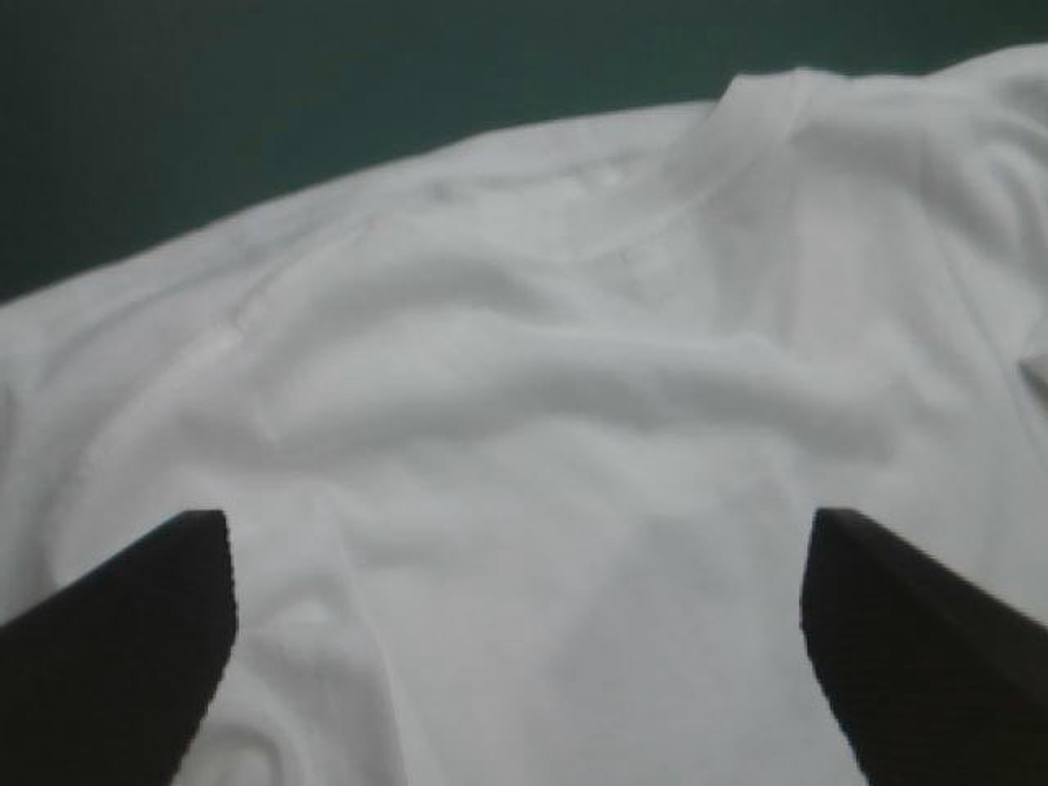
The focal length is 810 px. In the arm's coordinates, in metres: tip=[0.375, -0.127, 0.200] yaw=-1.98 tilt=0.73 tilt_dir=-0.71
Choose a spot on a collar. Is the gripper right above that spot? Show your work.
Collar: at (703, 164)
Where the gripper would land: (414, 600)
Gap right in the picture ≈ 0.110 m
Gap up in the picture ≈ 0.161 m
Picture right, in the arm's axes = (cos(yaw), sin(yaw)) = (cos(-1.98), sin(-1.98)) = (-0.398, -0.917)
Picture up, in the arm's axes = (-sin(yaw), cos(yaw)) = (0.917, -0.398)
Move = gap right × picture right + gap up × picture up = 0.110 × (-0.398, -0.917) + 0.161 × (0.917, -0.398) = (0.104, -0.165) m
New position = tip + move = (0.375, -0.127) + (0.104, -0.165) = (0.479, -0.292) m
Length of the move = √(0.104² + (-0.165)²) = 0.195 m
Lined up (within 0.02 m)? 0.195 ≥ 0.02, so no
